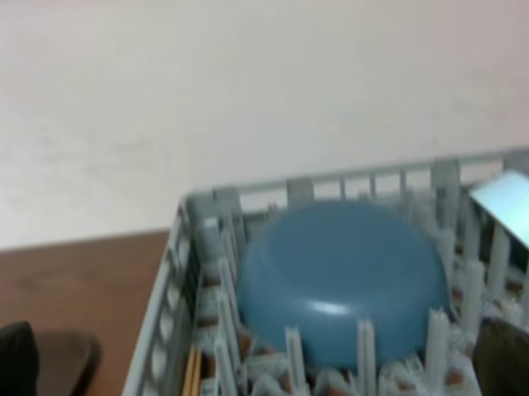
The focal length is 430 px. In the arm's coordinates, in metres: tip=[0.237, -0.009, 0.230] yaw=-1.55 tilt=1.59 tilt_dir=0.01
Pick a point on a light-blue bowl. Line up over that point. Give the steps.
Light-blue bowl: pixel (342, 266)
Where the gripper would land: below the image
Offset right in the image ≈ 0.051 m
Offset up in the image ≈ 0.237 m
Image right, in the arm's axes = (cos(yaw), sin(yaw)) = (cos(-1.55), sin(-1.55)) = (0.021, -1.000)
Image up, in the arm's axes = (-sin(yaw), cos(yaw)) = (1.000, 0.021)
Move = offset right × image right + offset up × image up = 0.051 × (0.021, -1.000) + 0.237 × (1.000, 0.021) = (0.238, -0.046) m
Target = tip + move = (0.237, -0.009) + (0.238, -0.046) = (0.475, -0.055) m
Length of the move = √(0.238² + (-0.046)²) = 0.242 m
Lined up to begin with (within 0.02 m)? 0.242 ≥ 0.02, so no
